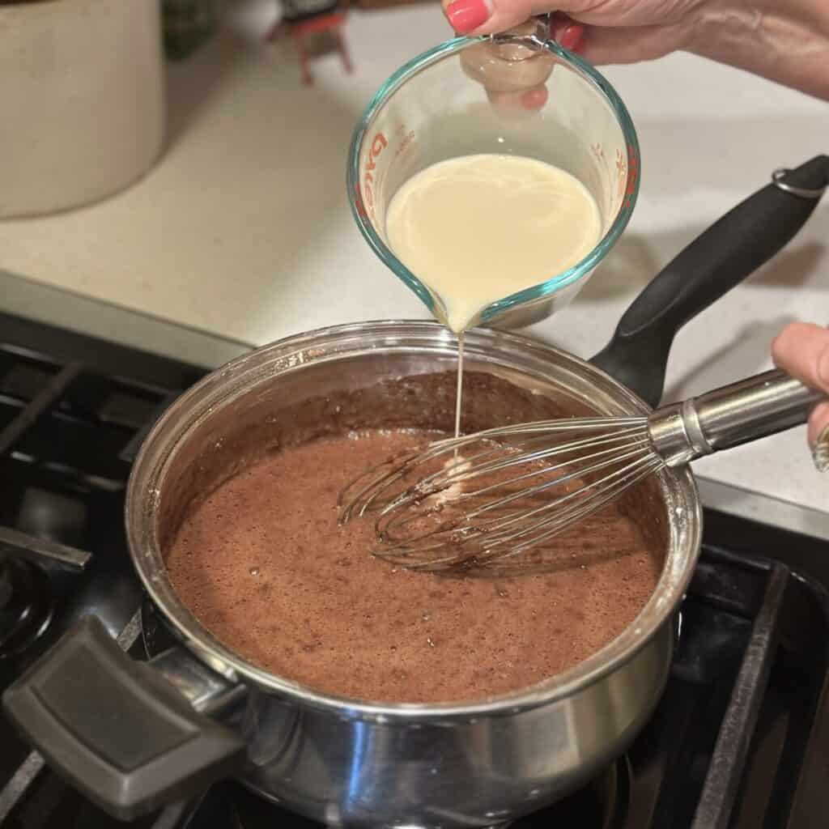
The z-distance from the camera to the glass measuring cup at (474, 125) is 0.67 m.
A gripper closing on the glass measuring cup at (474, 125) needs an opening of about 0.10 m.
